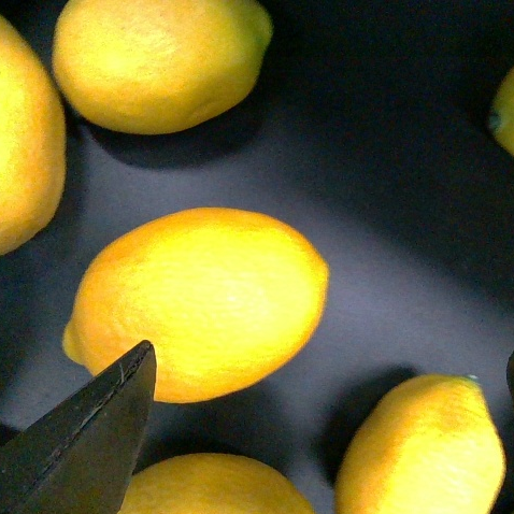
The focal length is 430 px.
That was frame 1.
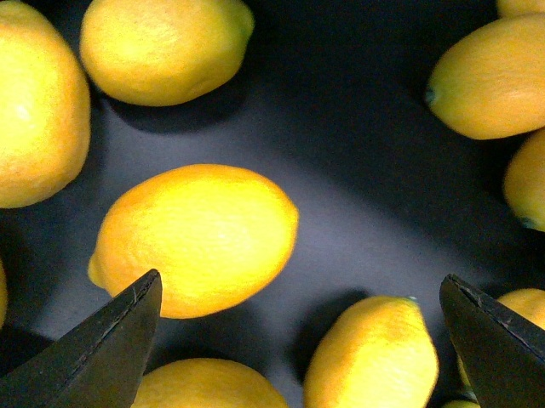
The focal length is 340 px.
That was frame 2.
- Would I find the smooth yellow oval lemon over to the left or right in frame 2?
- Left
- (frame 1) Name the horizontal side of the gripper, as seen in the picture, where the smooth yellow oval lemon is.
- Left
